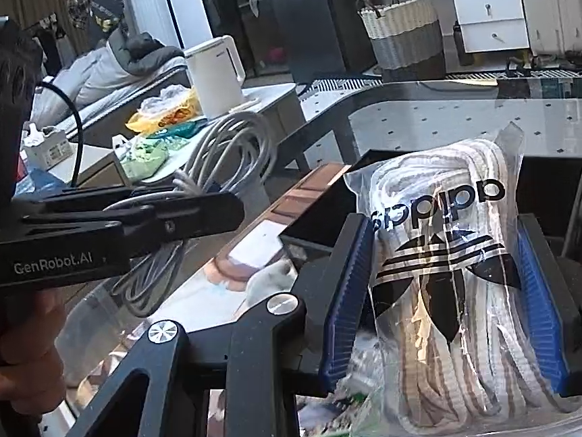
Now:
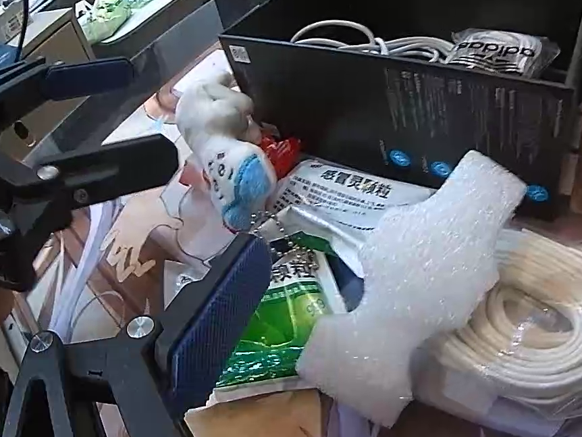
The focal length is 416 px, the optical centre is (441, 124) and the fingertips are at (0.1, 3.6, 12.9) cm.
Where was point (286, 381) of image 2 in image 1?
out of view
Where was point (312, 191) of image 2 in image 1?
[366, 359]
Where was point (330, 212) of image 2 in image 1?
[381, 377]
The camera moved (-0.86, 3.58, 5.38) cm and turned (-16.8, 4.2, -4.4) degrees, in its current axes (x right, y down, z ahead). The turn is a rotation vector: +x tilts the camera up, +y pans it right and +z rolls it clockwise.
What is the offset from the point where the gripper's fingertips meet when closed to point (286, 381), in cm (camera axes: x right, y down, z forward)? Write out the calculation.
Match in image 1: out of view, so can't triangulate
Depth ≈ 12.1 cm
Right of the camera ≈ -5.6 cm
Down from the camera ≈ 9.3 cm
From the fingertips = (right, down, depth) - fingertips = (-5.6, 9.3, 12.1) - (0.1, 3.6, 12.9) = (-5.7, 5.7, -0.8) cm
If I closed now, would that point be between the fingertips? no
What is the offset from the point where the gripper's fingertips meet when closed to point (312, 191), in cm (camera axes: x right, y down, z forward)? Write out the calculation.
Match in image 1: (366, 359)
Lens distortion: too large to triangulate
Depth ≈ 18.5 cm
Right of the camera ≈ -6.0 cm
Down from the camera ≈ 3.1 cm
From the fingertips = (right, down, depth) - fingertips = (-6.0, 3.1, 18.5) - (0.1, 3.6, 12.9) = (-6.1, -0.5, 5.6) cm
If I closed now, would that point be between the fingertips? no
